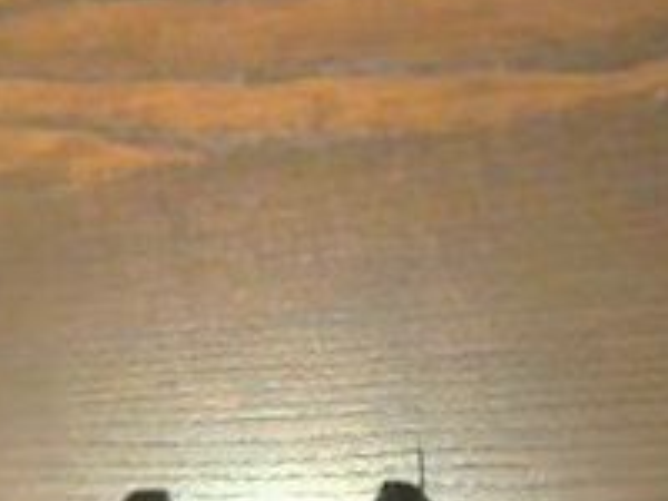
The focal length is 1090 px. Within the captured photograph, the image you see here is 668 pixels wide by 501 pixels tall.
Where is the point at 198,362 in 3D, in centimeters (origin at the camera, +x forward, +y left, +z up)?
(32.2, 4.0, -3.3)

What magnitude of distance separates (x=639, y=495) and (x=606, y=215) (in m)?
0.076

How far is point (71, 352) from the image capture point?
12.96 inches

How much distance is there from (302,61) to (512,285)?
87 mm

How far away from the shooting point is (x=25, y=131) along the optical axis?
0.330 m

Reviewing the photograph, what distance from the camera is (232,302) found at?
31.9 cm

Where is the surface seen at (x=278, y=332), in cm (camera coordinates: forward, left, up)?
(31.7, 1.7, -2.3)

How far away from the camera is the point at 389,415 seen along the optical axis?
312 mm

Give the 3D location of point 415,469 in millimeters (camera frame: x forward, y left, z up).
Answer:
(311, -22, -61)

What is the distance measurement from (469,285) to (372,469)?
5.9cm

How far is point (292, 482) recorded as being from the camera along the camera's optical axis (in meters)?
0.318

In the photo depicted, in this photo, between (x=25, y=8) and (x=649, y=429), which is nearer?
(x=649, y=429)

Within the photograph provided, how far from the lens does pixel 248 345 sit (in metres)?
0.319

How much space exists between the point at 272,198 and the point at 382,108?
0.135 feet

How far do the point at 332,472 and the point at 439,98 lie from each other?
0.111m

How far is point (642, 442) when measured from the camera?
29.9 centimetres

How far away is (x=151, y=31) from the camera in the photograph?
1.055 ft

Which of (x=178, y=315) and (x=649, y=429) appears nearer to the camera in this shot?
(x=649, y=429)

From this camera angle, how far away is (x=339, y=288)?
12.33 inches

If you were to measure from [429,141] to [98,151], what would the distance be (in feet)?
0.329
